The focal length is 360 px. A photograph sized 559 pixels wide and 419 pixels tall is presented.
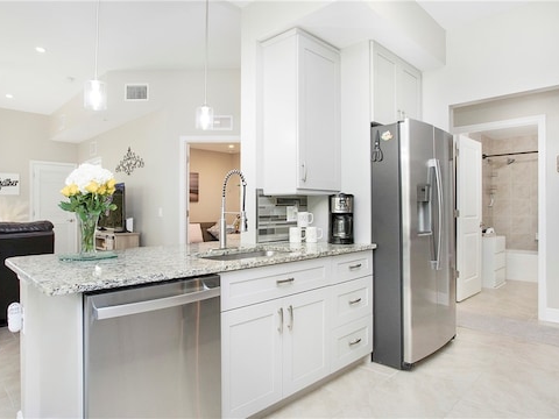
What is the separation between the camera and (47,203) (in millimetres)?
6856

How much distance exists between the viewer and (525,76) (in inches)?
130

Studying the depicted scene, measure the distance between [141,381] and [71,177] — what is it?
3.30 feet

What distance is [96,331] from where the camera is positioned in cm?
128

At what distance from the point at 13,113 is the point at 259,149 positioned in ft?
20.7

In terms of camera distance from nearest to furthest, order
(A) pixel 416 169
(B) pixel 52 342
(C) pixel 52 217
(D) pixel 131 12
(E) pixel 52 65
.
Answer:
1. (B) pixel 52 342
2. (A) pixel 416 169
3. (D) pixel 131 12
4. (E) pixel 52 65
5. (C) pixel 52 217

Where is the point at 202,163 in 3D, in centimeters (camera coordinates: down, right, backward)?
(-103, -175, -793)

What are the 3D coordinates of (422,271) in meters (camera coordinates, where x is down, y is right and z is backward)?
(0.46, 1.03, -2.73)

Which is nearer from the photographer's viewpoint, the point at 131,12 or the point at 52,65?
the point at 131,12

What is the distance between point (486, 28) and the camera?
3.47 m

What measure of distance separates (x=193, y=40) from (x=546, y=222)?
4.05 m

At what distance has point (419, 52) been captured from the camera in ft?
10.6

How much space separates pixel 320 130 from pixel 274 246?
957 mm

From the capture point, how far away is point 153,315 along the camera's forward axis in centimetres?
143

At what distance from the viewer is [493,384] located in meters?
2.48

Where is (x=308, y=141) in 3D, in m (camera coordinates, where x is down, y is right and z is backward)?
(-0.50, 0.20, -2.69)

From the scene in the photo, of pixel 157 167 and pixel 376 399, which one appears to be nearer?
pixel 376 399

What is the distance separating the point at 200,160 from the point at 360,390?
6421mm

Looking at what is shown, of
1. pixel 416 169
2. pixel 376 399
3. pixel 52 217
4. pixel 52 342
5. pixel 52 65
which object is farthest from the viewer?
pixel 52 217

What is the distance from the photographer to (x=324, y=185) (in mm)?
2825

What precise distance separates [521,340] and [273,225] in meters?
2.41

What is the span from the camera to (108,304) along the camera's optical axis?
1.30 meters

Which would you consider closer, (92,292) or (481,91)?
(92,292)
